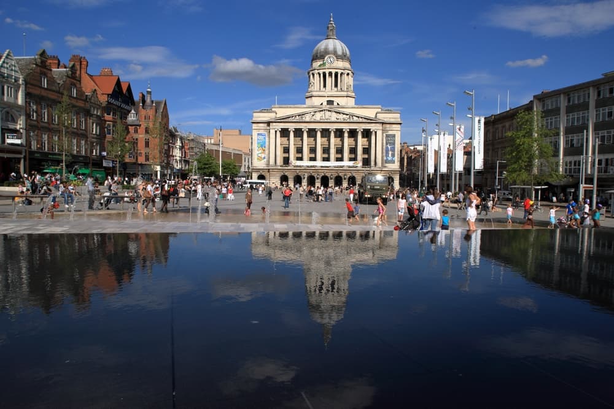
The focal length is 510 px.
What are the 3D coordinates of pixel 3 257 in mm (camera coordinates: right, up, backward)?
(-7225, -1259, -12078)

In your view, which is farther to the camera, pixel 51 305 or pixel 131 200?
pixel 131 200

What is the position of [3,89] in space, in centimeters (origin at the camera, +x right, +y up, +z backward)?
(-2843, 1077, -4753)

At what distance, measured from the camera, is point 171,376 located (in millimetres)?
5012

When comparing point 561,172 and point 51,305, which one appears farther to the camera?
point 561,172

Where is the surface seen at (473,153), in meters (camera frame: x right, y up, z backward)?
(13.47, 4.12, -40.94)

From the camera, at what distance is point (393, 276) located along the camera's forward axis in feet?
33.3

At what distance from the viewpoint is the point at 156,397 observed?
456 centimetres

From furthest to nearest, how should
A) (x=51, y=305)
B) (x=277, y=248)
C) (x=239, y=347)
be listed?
1. (x=277, y=248)
2. (x=51, y=305)
3. (x=239, y=347)

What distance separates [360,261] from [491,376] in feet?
22.5

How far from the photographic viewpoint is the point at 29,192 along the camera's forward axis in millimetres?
36312

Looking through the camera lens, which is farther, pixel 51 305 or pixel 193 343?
pixel 51 305

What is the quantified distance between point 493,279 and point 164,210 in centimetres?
2277

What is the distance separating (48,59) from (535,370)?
6537 cm

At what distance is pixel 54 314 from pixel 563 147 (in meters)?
65.5

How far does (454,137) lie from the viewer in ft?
144

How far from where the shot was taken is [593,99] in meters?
56.6

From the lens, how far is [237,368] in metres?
5.25

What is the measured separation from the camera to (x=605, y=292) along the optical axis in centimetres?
916

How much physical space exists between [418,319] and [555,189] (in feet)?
214

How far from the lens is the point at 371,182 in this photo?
55719 millimetres

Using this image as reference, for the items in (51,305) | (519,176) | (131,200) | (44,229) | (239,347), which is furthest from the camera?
(519,176)

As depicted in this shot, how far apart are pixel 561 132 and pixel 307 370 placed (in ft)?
216
